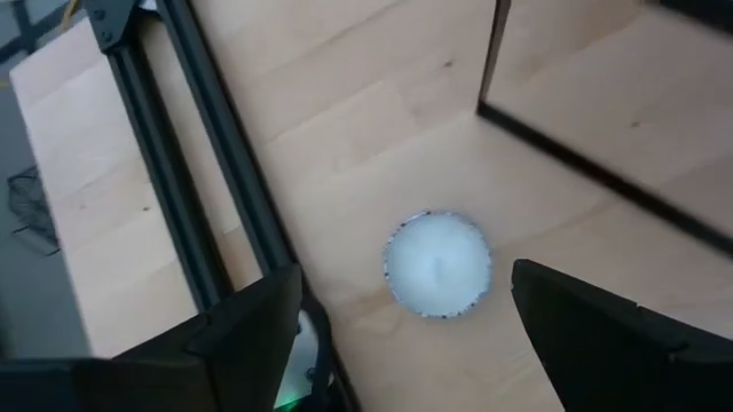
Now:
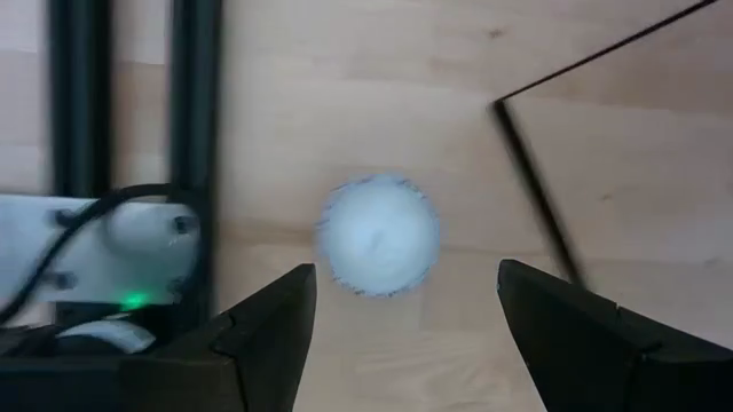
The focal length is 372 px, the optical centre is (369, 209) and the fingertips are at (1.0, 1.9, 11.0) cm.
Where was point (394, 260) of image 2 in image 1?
[464, 275]
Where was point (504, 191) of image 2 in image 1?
[532, 170]
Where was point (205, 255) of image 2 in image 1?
[327, 345]
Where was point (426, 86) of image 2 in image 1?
[418, 133]
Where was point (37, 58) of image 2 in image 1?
[175, 264]
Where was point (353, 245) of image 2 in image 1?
[421, 281]
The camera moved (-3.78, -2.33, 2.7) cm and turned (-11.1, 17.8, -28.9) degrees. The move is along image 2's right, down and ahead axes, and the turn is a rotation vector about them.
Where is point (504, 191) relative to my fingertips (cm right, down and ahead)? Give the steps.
In image 1: (532, 170)
Lens distortion: small
Without the rotation = (532, 170) rotated by (11.1, -17.8, 28.9) degrees = (429, 156)
Disparity in x = 429 - 504 = -75 px
Pixels from centre = 429 - 369 = 60 px
Depth = (focal length * move right - pixels from centre * move ahead) / disparity = (372 * (-3.78) - 60 * 2.7) / (-75) = (-1406.16 - 162) / (-75) = -1568.16 / (-75) = 20.9 cm
Right of the camera = (x - centre x) * depth / focal length = (504 - 369) * 20.9 / 372 = 7.6 cm
Down from the camera = (y - centre y) * depth / focal length = (191 - 209) * 20.9 / 372 = -1.0 cm
From the fingertips = (right, down, depth) - fingertips = (7.6, -1.0, 20.9) - (1.0, 1.9, 11.0) = (6.6, -2.9, 9.9) cm
Between the fingers? no
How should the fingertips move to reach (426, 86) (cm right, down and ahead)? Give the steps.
In image 1: (418, 133)
Lens distortion: small
Without the rotation = (418, 133) rotated by (11.1, -17.8, 28.9) degrees = (357, 64)
Disparity in x = 357 - 426 = -69 px
Pixels from centre = 357 - 369 = -12 px
Depth = (focal length * move right - pixels from centre * move ahead) / disparity = (372 * (-3.78) - (-12) * 2.7) / (-69) = (-1406.16 - (-32.4)) / (-69) = -1373.76 / (-69) = 19.9 cm
Right of the camera = (x - centre x) * depth / focal length = (426 - 369) * 19.9 / 372 = 3.0 cm
Down from the camera = (y - centre y) * depth / focal length = (86 - 209) * 19.9 / 372 = -6.6 cm
From the fingertips = (right, down, depth) - fingertips = (3.0, -6.6, 19.9) - (1.0, 1.9, 11.0) = (2.0, -8.5, 8.9) cm
Between the fingers? no
